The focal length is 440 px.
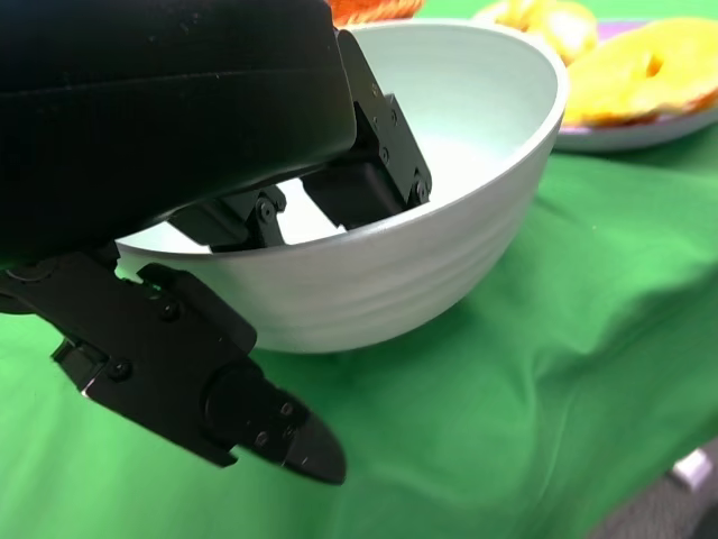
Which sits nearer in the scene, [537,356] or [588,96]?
[537,356]

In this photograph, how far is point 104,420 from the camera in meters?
0.20

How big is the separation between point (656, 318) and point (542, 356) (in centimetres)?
6.2

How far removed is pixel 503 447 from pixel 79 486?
0.17 meters

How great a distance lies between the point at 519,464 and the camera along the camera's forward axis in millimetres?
155

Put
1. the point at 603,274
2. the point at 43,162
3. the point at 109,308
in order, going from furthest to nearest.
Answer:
1. the point at 603,274
2. the point at 109,308
3. the point at 43,162

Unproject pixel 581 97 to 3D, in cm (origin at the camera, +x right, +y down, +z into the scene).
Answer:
(13.7, -11.1, 27.8)

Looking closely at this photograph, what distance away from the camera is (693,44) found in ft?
0.90

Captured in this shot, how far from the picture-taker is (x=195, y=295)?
0.08 metres

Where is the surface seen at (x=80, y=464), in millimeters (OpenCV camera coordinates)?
(-123, 83, 187)

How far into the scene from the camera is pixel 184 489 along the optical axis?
0.558ft

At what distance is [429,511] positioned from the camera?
148mm

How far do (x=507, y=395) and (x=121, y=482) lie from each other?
0.525ft

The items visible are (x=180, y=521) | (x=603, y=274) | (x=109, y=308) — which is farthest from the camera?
(x=603, y=274)

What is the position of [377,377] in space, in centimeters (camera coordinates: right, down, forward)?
(0.5, 4.6, 19.1)

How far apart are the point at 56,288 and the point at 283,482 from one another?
0.13 m

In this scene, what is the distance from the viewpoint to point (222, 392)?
0.08 m

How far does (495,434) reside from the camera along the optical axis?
164mm

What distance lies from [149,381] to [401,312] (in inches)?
3.57

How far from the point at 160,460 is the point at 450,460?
118 millimetres

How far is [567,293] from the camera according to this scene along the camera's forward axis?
21.1 centimetres

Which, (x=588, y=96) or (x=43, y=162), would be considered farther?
(x=588, y=96)
